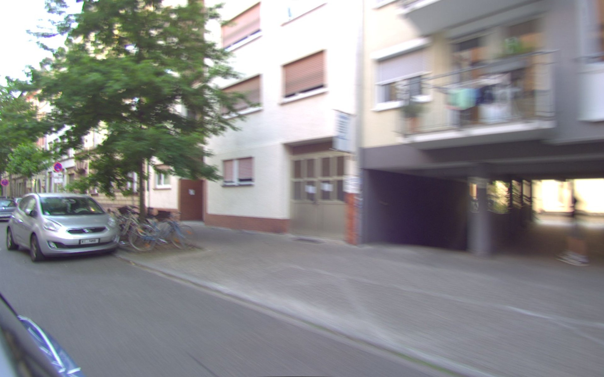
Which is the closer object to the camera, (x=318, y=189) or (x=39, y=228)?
(x=39, y=228)

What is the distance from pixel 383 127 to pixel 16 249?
35.1ft

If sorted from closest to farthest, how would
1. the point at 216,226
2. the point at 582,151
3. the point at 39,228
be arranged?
the point at 582,151 < the point at 39,228 < the point at 216,226

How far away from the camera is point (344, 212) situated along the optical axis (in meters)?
9.53

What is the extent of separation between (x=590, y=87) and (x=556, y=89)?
59 cm

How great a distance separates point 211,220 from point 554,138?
11.9 metres

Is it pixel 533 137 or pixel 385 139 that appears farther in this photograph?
pixel 385 139

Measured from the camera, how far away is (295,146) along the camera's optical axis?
11.0 m

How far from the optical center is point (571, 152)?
586cm

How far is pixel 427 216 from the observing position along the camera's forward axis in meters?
12.4

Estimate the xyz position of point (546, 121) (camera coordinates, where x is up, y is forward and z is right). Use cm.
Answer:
(105, 513, 408)

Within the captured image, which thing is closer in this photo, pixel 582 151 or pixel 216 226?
pixel 582 151

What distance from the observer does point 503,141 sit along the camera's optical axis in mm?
6565

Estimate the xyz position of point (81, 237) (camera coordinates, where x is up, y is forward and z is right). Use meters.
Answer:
(-1.13, 7.27, -4.99)

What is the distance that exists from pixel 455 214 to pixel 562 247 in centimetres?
700

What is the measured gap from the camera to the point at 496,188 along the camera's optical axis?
2674cm

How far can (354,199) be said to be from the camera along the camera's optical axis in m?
8.89

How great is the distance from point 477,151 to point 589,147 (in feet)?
5.93

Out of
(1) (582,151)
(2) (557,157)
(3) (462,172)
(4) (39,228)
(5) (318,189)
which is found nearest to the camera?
(1) (582,151)

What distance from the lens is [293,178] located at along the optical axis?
11.0m

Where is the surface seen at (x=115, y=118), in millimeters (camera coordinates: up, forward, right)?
(1975, 9214, -5340)

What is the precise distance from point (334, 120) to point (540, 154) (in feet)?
16.6

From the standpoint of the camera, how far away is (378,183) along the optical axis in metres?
9.30
